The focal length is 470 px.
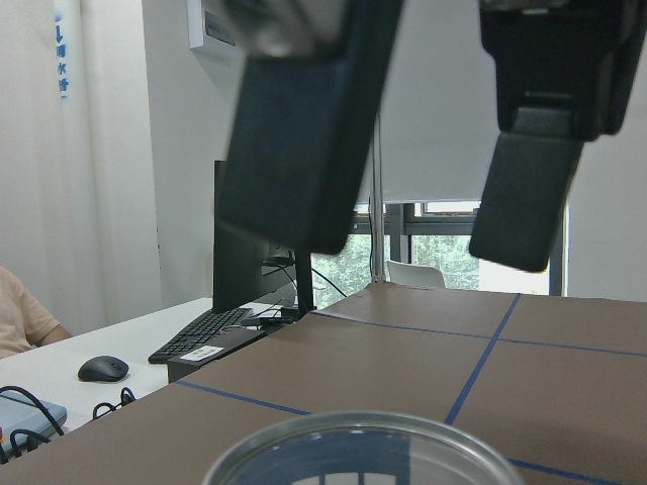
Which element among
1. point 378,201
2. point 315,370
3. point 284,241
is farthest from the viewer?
point 378,201

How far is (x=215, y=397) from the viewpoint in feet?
2.133

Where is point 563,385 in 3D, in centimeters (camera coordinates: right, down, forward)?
(33.4, 19.7, 65.2)

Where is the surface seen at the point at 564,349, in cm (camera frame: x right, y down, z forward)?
(41.0, 17.8, 79.7)

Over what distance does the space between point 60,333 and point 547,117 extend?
170.2 cm

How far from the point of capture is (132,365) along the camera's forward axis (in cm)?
106.3

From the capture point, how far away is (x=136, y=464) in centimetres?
49.5

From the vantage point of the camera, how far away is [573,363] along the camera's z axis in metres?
0.734

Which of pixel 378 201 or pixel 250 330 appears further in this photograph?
pixel 378 201

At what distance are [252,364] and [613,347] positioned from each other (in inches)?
24.15

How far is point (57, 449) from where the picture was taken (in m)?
0.529

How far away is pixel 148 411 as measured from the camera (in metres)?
0.615

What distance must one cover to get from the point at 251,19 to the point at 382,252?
51.81 inches

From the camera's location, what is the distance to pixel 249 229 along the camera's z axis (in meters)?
0.107

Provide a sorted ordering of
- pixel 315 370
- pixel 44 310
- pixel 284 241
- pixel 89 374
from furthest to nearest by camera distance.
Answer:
1. pixel 44 310
2. pixel 89 374
3. pixel 315 370
4. pixel 284 241

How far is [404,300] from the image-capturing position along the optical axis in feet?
3.817

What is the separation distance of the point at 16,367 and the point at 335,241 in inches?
48.54

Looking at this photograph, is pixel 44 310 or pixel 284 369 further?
pixel 44 310

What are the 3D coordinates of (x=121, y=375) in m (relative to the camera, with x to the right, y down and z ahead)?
(-0.423, 0.275, 0.983)

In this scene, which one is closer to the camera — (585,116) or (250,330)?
(585,116)

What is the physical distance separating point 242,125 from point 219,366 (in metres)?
0.715

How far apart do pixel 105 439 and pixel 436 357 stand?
499mm

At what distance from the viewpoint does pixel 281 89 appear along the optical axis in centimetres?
9.5
